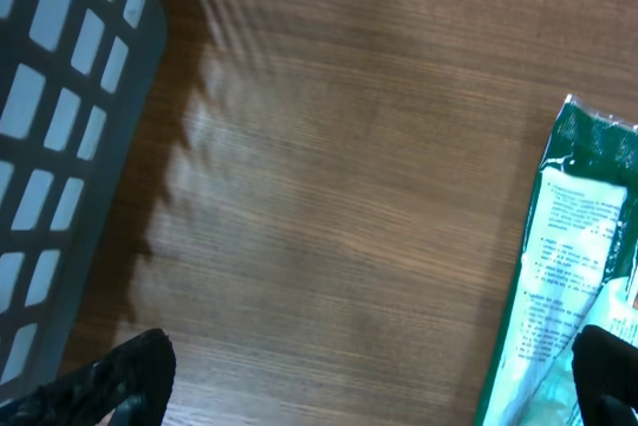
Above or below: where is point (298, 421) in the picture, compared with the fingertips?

Point (298, 421) appears below the fingertips in the picture.

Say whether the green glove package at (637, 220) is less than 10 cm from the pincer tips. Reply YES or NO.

NO.

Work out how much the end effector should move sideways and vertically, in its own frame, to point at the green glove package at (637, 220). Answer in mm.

The sideways and vertical offset from the gripper's axis to the green glove package at (637, 220) is 162 mm to the right and 34 mm down.

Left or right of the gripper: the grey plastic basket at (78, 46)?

Easy: left.

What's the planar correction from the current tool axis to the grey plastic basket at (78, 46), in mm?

It's 127 mm to the left and 65 mm up in the gripper's frame.

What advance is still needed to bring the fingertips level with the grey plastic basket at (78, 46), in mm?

About 108 mm along the axis.

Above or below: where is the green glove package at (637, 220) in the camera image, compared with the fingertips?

The green glove package at (637, 220) appears above the fingertips in the camera image.

